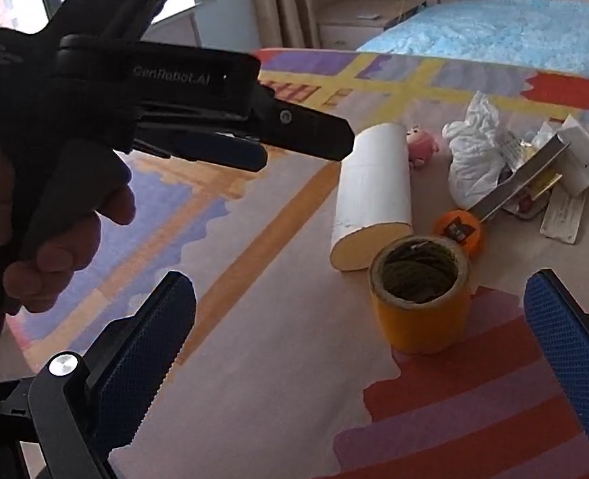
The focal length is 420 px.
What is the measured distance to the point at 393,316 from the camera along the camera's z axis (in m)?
0.179

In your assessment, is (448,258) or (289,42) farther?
(289,42)

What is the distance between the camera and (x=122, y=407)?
83mm

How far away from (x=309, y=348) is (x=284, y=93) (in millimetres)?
316

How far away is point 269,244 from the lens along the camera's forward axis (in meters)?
0.280

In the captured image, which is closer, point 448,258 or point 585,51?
point 448,258

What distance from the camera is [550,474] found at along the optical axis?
13.0 centimetres

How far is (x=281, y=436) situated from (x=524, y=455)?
109mm

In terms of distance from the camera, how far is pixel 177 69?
11.7 centimetres

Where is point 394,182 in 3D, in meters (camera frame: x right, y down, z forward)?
(0.057, -0.032, 0.231)

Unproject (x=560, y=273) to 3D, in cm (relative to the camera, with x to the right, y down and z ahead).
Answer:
(14.4, 2.4, 19.5)

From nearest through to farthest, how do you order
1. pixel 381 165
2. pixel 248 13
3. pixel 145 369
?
1. pixel 145 369
2. pixel 381 165
3. pixel 248 13

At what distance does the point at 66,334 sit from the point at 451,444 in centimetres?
25.4

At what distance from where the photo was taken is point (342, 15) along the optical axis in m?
1.791

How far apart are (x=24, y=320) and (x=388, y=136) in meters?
0.317

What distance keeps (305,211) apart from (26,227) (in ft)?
0.649

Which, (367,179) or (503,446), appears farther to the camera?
(367,179)

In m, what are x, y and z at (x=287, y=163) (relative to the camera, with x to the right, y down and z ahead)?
(-0.006, -0.063, 0.343)

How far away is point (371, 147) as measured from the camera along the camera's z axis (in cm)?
26.1

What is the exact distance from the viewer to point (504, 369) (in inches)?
6.79

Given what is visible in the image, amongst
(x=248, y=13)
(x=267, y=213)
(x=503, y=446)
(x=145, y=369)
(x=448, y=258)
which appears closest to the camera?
(x=145, y=369)

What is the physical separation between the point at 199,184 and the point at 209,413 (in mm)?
210

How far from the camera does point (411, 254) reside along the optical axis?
0.197 metres
